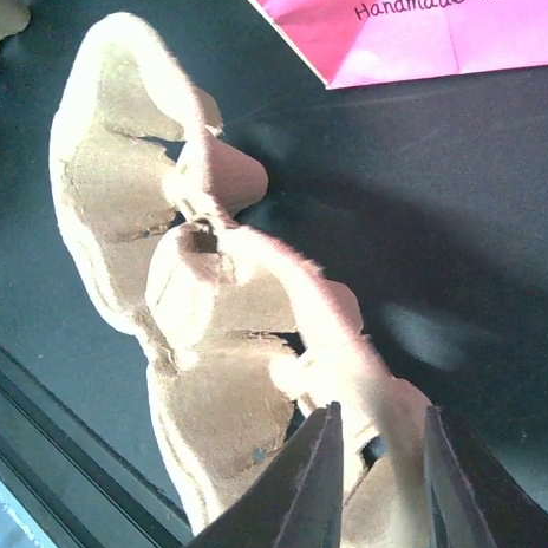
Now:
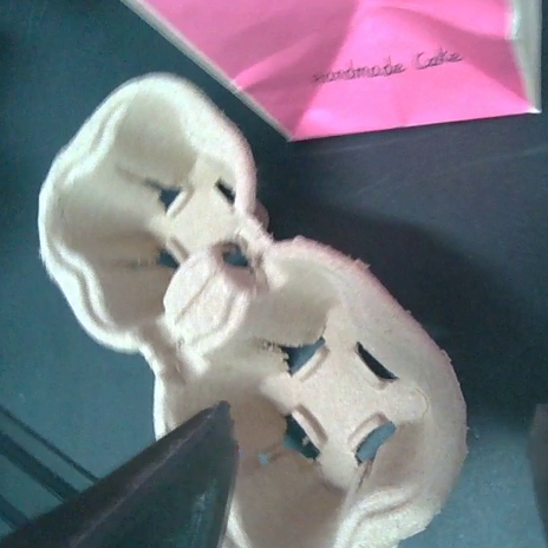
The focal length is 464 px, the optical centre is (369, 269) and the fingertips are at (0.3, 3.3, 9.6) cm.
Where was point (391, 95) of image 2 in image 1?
[447, 33]
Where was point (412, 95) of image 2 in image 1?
[473, 33]
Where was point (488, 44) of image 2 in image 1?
out of view
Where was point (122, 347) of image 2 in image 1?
[122, 329]
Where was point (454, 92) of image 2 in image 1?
[522, 30]
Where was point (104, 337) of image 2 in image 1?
[108, 315]
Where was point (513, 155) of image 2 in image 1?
out of view
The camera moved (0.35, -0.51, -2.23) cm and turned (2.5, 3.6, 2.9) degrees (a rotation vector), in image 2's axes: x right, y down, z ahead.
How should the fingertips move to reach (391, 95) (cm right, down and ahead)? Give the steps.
In image 1: (447, 33)
Lens distortion: small
With the camera's turn undone = (447, 33) rotated by (-2.5, -3.6, -2.9) degrees = (405, 57)
Parallax in y = 57 − 95 = -38 px
Pixels from centre = 57 − 269 = -212 px
Depth = (focal length × move down − pixels from centre × move ahead) ÷ parallax = (464 × (-0.51) − (-212) × (-2.23)) ÷ (-38) = (-236.64 − 472.76) ÷ (-38) = -709.4 ÷ (-38) = 18.7 cm
Right of the camera = (x − centre x) × depth ÷ focal length = (391 − 369) × 18.7 ÷ 464 = 0.9 cm
Down from the camera = (y − centre y) × depth ÷ focal length = (95 − 269) × 18.7 ÷ 464 = -7.0 cm
From the fingertips = (right, down, depth) − fingertips = (0.9, -7.0, 18.7) − (0.3, 3.3, 9.6) = (0.6, -10.3, 9.1) cm
Would the fingertips close on that exact spot? no
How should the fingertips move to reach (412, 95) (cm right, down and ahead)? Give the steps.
In image 1: (473, 33)
Lens distortion: small
With the camera's turn undone = (473, 33) rotated by (-2.5, -3.6, -2.9) degrees = (430, 56)
Parallax in y = 56 − 95 = -39 px
Pixels from centre = 56 − 269 = -213 px
Depth = (focal length × move down − pixels from centre × move ahead) ÷ parallax = (464 × (-0.51) − (-213) × (-2.23)) ÷ (-39) = (-236.64 − 474.99) ÷ (-39) = -711.63 ÷ (-39) = 18.2 cm
Right of the camera = (x − centre x) × depth ÷ focal length = (412 − 369) × 18.2 ÷ 464 = 1.7 cm
Down from the camera = (y − centre y) × depth ÷ focal length = (95 − 269) × 18.2 ÷ 464 = -6.8 cm
From the fingertips = (right, down, depth) − fingertips = (1.7, -6.8, 18.2) − (0.3, 3.3, 9.6) = (1.4, -10.1, 8.6) cm
Would the fingertips close on that exact spot? no
